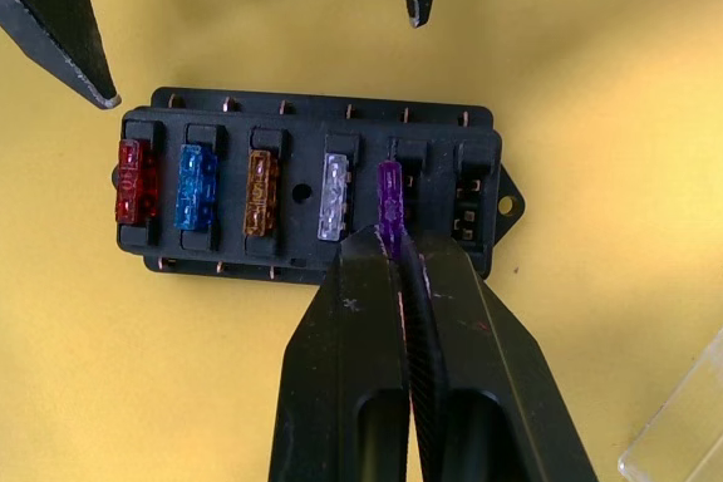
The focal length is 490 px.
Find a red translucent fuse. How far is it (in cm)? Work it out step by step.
Location: (136, 205)
Edge pixels: (135, 223), (140, 139)
Size in pixels = √((140 - 135)² + (223 - 139)²) = 84 px
Physical size ≈ 2.1 cm
Distance = focal length × physical size / size in pixels = 490 × 2.1 / 84 = 12.2 cm
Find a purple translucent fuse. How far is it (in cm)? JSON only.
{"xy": [389, 171], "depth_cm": 10.9}
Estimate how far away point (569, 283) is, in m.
0.138
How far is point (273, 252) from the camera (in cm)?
12.1
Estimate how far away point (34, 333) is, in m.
0.153
